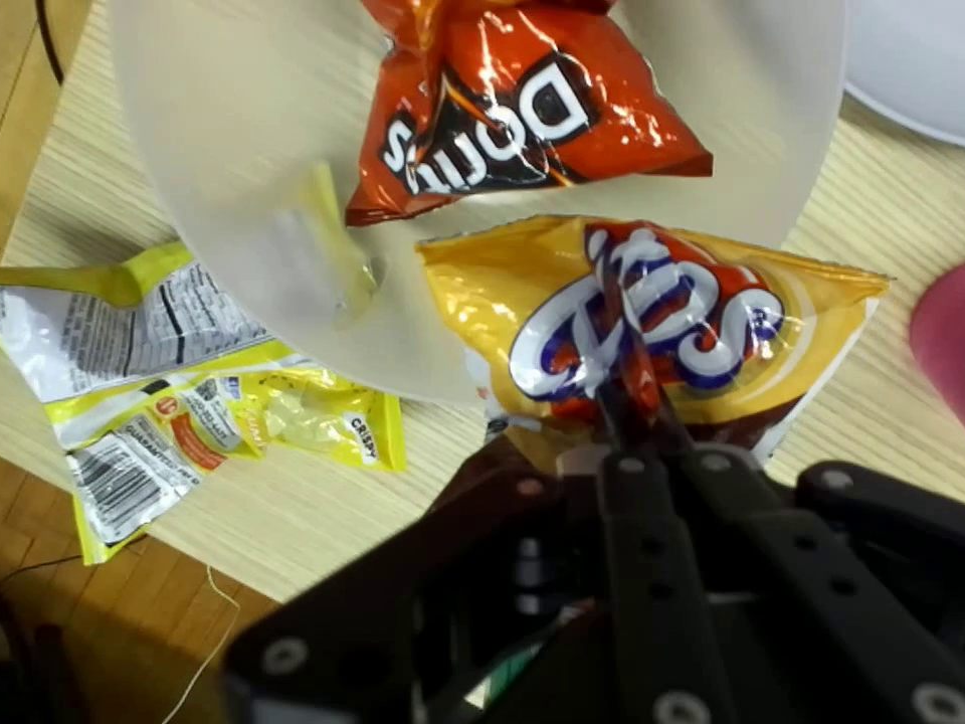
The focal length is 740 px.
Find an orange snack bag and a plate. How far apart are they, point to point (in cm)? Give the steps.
Orange snack bag: at (744, 313), depth ≈ 15.0 cm
Plate: at (243, 71), depth ≈ 24.6 cm
Gap in the image plane ≈ 16.1 cm
Depth gap = 24.6 − 15.0 = 9.6 cm
Distance = √(gap in the image plane² + depth gap²) = √(16.1² + 9.6²) = 18.7 cm
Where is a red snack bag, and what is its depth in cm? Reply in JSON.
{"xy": [520, 107], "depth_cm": 20.7}
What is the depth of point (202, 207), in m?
0.229
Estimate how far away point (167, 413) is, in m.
0.288
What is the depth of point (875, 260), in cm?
29.3
